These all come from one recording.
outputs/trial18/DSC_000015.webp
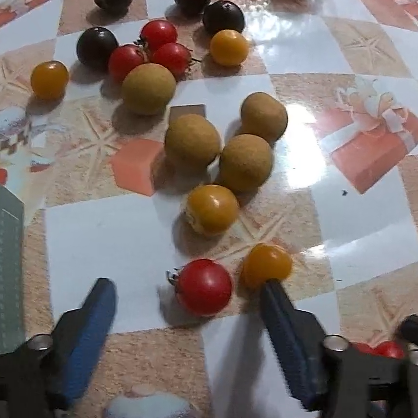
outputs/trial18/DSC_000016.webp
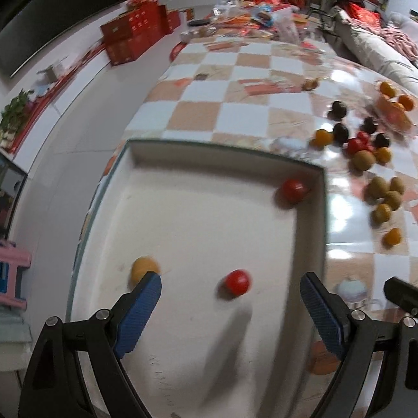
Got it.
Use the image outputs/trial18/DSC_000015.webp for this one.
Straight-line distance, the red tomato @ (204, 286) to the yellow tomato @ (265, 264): 1.1 inches.
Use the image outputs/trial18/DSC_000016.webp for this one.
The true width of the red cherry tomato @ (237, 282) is 0.9 inches.
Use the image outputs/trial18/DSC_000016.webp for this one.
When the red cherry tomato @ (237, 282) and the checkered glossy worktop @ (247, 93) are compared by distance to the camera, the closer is the red cherry tomato.
